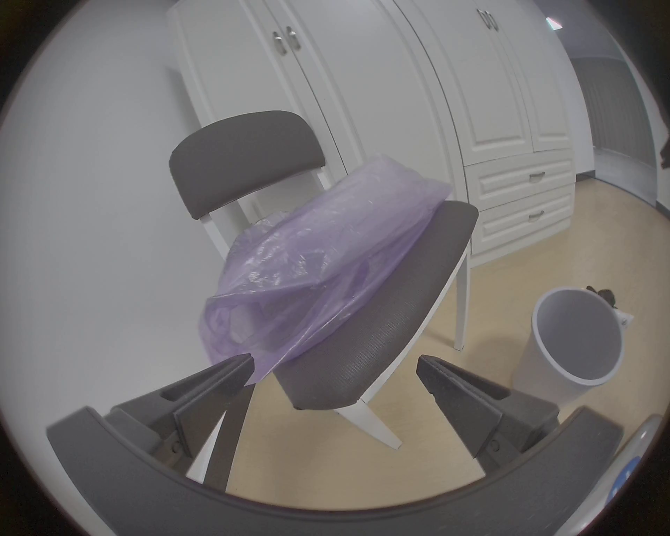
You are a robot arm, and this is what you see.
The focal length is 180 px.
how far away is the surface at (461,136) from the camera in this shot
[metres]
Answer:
about 0.439 m
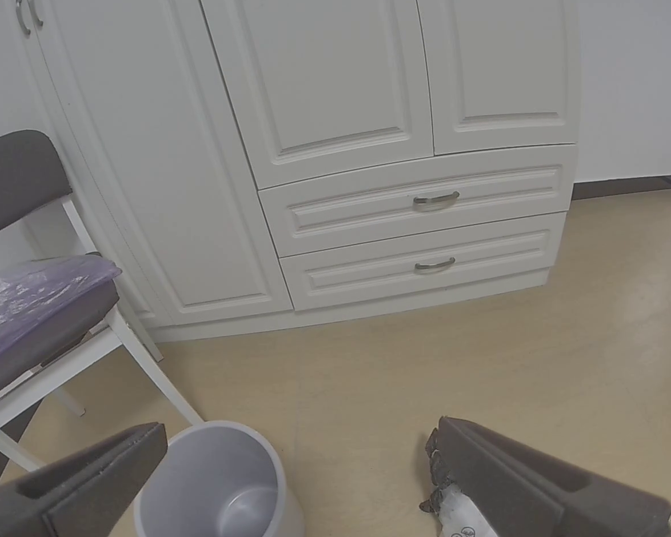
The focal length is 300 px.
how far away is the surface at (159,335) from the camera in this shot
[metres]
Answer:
about 0.889 m
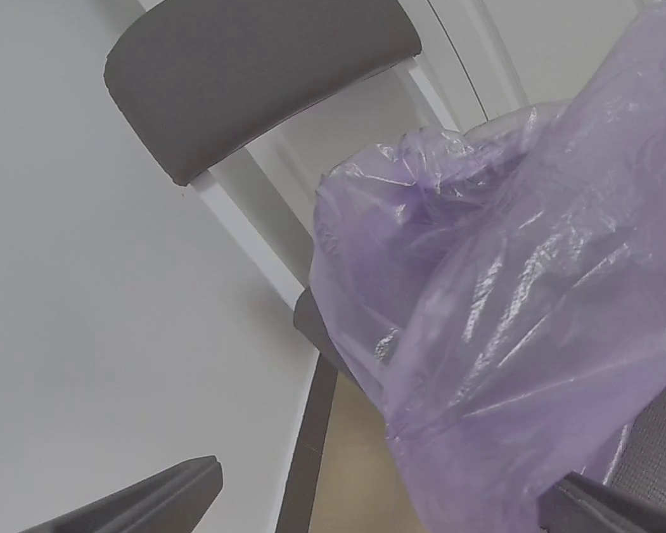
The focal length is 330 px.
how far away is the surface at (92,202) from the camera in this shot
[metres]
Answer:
about 0.523 m
